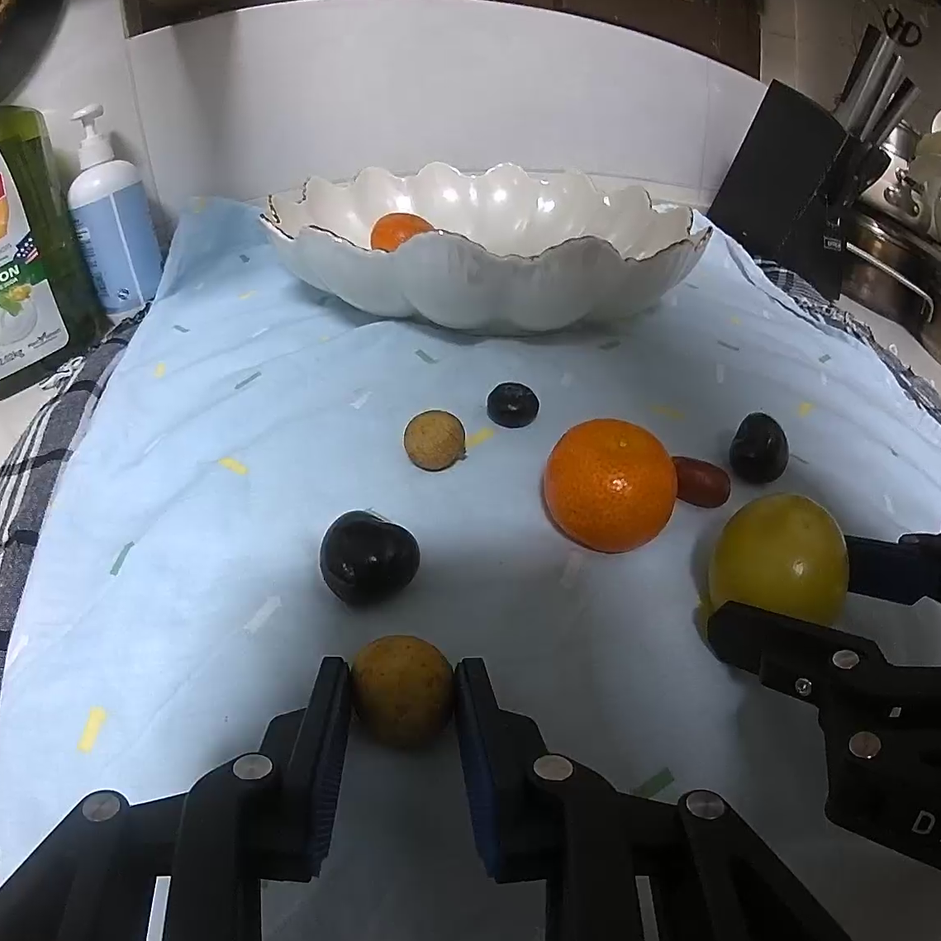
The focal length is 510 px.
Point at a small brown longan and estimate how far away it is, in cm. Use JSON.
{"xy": [400, 673], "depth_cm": 11.2}
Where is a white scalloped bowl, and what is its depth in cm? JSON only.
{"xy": [552, 270], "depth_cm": 19.1}
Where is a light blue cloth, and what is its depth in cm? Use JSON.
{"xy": [258, 405], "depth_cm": 22.3}
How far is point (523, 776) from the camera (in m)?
0.075
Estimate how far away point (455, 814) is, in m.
0.109
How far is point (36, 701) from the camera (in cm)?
12.8
